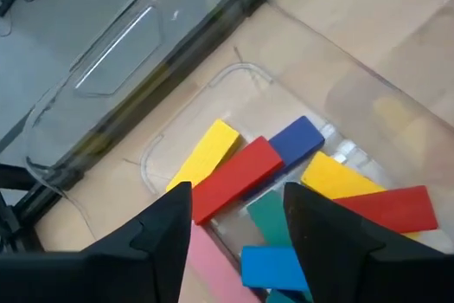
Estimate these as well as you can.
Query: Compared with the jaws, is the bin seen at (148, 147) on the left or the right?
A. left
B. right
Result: A
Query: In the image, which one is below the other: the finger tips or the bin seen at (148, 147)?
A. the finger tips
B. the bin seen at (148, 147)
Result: A
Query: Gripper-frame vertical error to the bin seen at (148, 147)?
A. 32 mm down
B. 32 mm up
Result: A
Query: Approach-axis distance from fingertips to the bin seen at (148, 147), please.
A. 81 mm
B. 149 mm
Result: B
